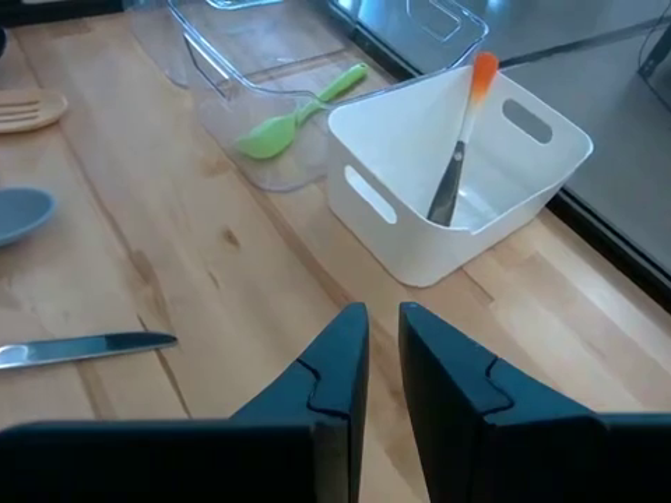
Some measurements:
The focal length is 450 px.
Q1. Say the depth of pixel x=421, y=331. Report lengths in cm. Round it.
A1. 9

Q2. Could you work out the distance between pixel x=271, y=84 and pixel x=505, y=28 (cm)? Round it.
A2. 273

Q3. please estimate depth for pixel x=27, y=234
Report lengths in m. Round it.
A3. 0.31

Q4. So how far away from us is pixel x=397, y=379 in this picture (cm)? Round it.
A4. 30

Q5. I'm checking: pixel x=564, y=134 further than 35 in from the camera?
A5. No

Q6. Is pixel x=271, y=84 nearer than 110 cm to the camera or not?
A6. Yes

